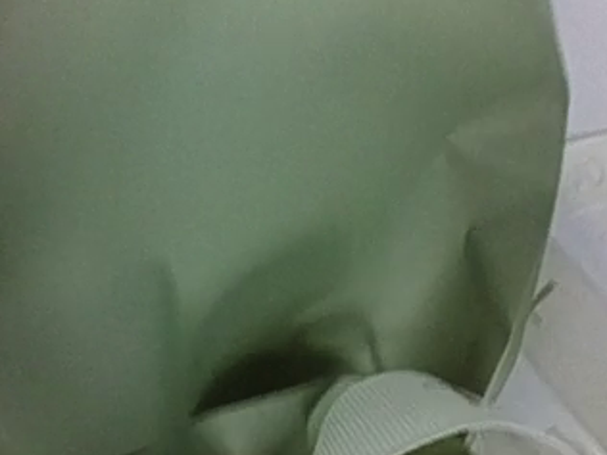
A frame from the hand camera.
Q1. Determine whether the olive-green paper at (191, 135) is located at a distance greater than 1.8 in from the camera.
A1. Yes

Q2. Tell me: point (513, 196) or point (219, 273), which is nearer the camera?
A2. point (219, 273)

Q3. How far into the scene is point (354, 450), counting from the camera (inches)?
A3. 3.7

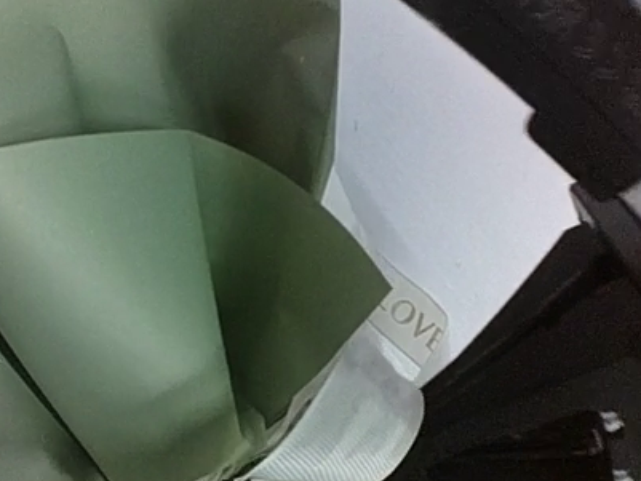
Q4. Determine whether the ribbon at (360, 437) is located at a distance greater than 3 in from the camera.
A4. Yes

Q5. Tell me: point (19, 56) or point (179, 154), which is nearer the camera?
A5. point (19, 56)

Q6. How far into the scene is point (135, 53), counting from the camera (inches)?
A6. 3.9

